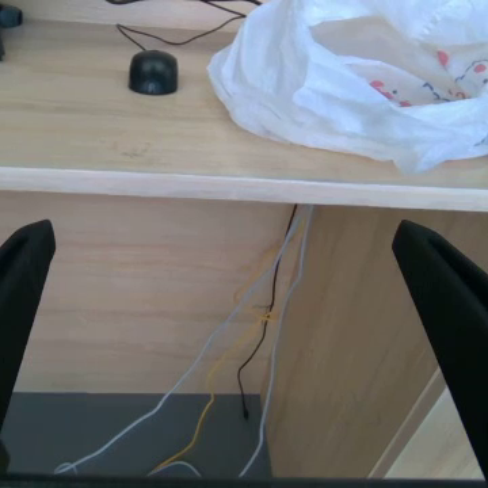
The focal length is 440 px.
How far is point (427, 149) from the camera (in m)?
0.30
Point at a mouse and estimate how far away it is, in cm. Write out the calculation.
Position in the image: (151, 68)
Endpoints: (129, 72), (176, 72)
Size in the image = 176 − 129 = 47 px
Physical size ≈ 4.7 cm
Distance from the camera = focal length × physical size ÷ size in the image = 440 × 4.7 ÷ 47 = 44.0 cm
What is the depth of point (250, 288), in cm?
94.9
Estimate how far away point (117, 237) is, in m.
0.88
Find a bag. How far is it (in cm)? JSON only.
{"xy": [395, 56], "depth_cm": 47.6}
